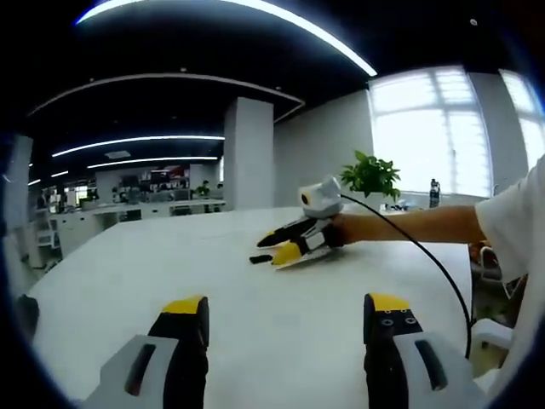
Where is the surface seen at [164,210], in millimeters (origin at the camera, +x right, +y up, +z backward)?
(-1573, 37, -2101)

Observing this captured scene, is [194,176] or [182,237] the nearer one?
[182,237]

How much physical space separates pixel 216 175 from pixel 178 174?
1.130 meters

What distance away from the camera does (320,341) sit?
0.417 feet

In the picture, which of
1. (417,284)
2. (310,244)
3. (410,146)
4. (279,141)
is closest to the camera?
(417,284)

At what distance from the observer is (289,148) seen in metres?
3.530

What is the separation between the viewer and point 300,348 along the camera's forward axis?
120 millimetres

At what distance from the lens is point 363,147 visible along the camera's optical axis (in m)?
2.254

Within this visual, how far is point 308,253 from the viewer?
11.80 inches

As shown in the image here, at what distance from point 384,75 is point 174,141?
16.854 feet

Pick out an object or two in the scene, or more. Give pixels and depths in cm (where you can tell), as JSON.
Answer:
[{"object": "white sleeve", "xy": [519, 221]}, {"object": "black cable", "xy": [433, 260]}, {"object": "potted plant", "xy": [371, 175], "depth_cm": 88.9}]

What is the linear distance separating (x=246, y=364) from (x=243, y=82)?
10.357ft

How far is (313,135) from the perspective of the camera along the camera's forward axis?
2989 millimetres

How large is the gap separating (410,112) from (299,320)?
8.701 feet

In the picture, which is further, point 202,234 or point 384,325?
point 202,234

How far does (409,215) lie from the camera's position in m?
0.261

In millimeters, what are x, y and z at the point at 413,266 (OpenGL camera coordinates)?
(238, -94, -248)

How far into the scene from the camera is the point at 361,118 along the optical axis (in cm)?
220.5
